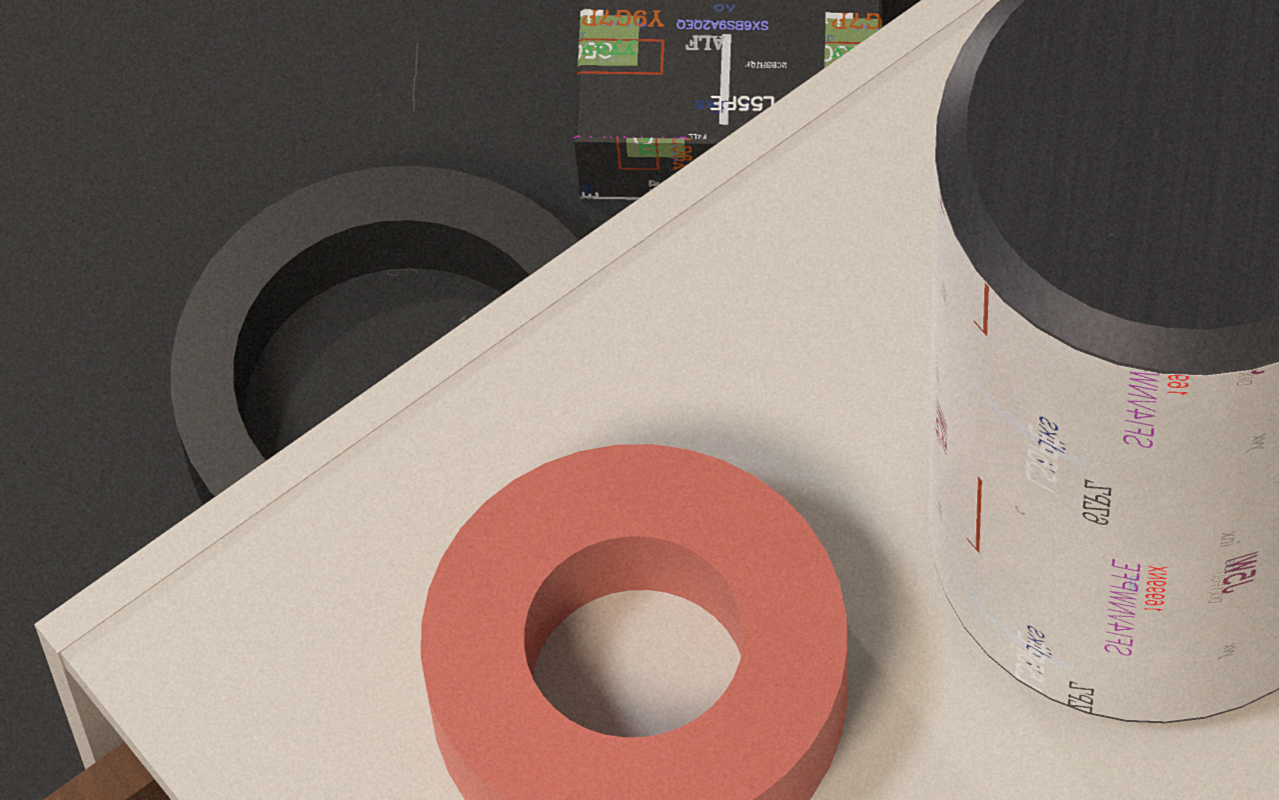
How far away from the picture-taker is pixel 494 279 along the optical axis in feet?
4.102

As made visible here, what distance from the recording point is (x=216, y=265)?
123.3 cm

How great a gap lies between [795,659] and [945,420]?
5.0 cm

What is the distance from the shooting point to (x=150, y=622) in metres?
0.795

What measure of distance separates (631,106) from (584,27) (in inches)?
0.96

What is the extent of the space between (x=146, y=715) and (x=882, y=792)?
11.0 centimetres

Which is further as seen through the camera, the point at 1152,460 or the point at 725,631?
the point at 725,631

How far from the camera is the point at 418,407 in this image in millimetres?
809

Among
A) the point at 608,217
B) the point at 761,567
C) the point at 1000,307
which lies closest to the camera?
the point at 1000,307

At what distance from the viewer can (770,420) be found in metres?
0.806

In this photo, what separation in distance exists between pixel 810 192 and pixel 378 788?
0.118 metres

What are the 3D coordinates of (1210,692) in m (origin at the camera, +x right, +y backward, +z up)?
(0.083, -0.768, -0.042)

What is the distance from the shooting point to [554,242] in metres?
1.232

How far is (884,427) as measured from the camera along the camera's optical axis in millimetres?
805

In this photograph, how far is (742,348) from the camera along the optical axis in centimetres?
81.2

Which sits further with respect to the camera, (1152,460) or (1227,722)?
(1227,722)

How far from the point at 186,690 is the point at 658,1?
19.28 inches

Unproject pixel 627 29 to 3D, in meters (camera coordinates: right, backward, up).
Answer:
(-0.003, -1.251, 0.087)

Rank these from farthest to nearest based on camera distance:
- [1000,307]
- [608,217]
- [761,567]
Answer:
[608,217] → [761,567] → [1000,307]

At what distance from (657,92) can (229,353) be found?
118mm

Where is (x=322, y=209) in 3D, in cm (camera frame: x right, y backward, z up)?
(-7.4, -123.9, 4.5)

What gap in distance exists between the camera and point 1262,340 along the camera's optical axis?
0.674 m
